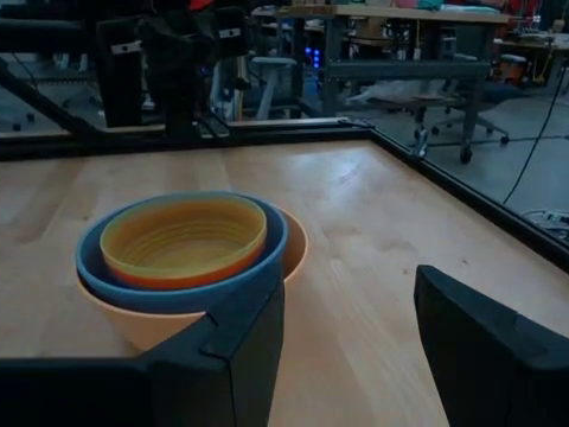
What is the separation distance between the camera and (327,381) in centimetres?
26.4

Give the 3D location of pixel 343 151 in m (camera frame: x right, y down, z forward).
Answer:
(0.108, -0.114, 0.701)

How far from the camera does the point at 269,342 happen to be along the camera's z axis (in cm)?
8.6

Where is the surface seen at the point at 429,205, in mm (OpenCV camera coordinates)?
(196, -10, 508)

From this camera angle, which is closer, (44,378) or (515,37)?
(44,378)

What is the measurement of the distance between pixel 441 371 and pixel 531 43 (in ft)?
16.641

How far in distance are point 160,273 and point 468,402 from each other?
0.663ft

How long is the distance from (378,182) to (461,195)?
0.119 m

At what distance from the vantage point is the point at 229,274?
247 millimetres

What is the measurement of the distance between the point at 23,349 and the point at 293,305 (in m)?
0.204

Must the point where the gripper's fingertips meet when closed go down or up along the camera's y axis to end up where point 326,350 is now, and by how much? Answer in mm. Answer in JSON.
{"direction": "down", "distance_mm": 84}

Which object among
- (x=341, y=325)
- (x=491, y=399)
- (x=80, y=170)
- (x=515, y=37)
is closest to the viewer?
(x=491, y=399)

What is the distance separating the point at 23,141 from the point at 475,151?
3045mm

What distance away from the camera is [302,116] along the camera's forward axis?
2529 mm

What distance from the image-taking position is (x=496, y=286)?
0.357 meters

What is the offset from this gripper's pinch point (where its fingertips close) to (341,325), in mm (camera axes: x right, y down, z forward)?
(30, 73, 204)

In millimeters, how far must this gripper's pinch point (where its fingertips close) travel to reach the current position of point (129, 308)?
168

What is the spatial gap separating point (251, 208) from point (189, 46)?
275 mm

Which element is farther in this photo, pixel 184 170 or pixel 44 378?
pixel 184 170

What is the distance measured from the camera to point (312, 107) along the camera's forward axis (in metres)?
2.532

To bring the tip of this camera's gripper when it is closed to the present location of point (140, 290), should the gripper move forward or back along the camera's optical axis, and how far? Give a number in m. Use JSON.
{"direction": "forward", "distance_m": 0.134}

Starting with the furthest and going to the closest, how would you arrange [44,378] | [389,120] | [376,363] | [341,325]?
[389,120], [341,325], [376,363], [44,378]

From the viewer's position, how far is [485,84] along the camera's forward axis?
271.8 cm

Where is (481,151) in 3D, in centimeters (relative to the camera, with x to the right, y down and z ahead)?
(157.7, -49.8, 297.1)

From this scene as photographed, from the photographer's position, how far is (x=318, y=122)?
819 mm

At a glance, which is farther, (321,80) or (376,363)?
(321,80)

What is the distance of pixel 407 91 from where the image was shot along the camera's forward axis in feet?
9.171
